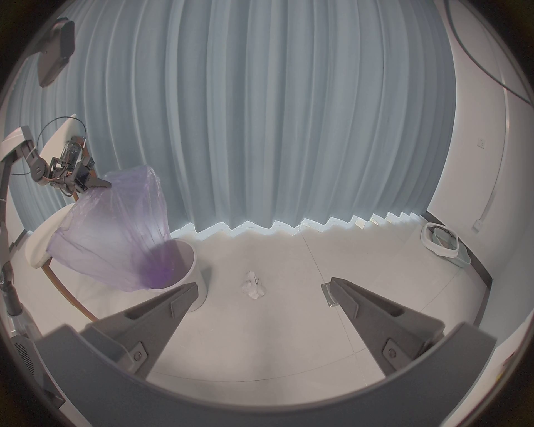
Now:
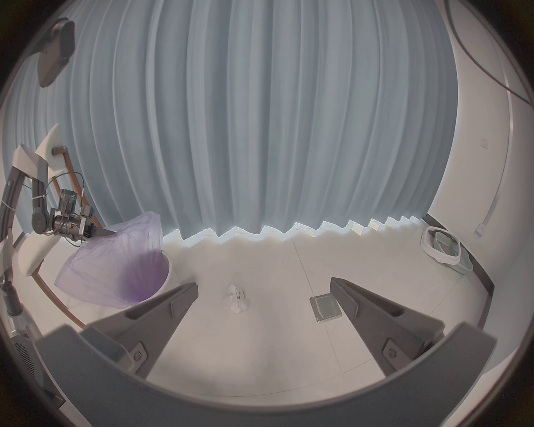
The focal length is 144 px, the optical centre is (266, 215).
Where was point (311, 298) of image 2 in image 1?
[322, 285]
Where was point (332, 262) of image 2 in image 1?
[339, 253]
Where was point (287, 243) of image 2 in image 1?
[297, 237]
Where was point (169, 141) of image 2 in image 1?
[189, 137]
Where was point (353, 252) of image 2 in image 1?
[358, 245]
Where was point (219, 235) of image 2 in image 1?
[231, 229]
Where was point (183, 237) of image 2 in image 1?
[197, 230]
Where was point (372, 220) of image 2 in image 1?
[373, 215]
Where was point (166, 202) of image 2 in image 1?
[181, 196]
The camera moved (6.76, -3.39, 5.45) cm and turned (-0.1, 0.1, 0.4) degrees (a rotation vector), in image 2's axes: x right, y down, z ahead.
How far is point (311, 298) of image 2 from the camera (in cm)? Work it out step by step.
Match in image 1: (322, 285)
Lens distortion: too large to triangulate
Estimated depth ≈ 55.0 cm
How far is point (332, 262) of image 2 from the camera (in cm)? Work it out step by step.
Match in image 1: (339, 253)
Lens distortion: too large to triangulate
Estimated depth ≈ 71.0 cm
